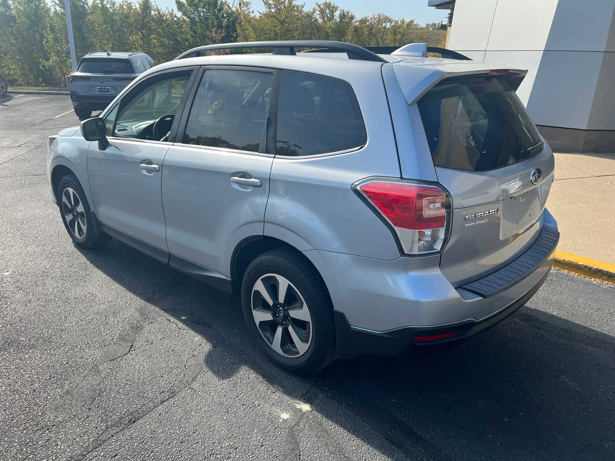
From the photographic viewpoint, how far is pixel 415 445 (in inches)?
97.3

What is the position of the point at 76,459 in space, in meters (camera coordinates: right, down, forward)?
(-1.14, 1.13, 2.39)

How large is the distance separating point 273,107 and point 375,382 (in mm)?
1785

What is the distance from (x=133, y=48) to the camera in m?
26.7

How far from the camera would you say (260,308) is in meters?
3.09

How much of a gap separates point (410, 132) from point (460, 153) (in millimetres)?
306

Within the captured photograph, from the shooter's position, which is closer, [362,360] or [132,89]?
[362,360]

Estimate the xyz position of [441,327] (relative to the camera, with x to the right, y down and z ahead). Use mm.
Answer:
(650, 469, 2352)

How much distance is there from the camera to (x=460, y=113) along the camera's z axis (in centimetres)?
252

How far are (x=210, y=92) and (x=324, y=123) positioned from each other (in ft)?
3.53

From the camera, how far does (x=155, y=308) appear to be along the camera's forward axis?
3824 millimetres

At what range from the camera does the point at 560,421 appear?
265 centimetres

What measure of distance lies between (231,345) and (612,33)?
8845 millimetres

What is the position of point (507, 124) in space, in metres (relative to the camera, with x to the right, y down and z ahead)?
(1.16, -0.61, 2.79)

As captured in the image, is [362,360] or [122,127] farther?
[122,127]

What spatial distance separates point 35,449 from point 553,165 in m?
3.40

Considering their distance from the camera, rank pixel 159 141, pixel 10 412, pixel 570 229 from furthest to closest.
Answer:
pixel 570 229 → pixel 159 141 → pixel 10 412

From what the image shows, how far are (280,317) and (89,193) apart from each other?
8.10 feet

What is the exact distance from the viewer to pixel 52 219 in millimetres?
5789

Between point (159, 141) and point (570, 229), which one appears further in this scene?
point (570, 229)

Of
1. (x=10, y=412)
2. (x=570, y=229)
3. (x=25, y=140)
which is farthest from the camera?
(x=25, y=140)

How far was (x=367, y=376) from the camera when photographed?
3.03 metres

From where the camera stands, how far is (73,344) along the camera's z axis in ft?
10.9
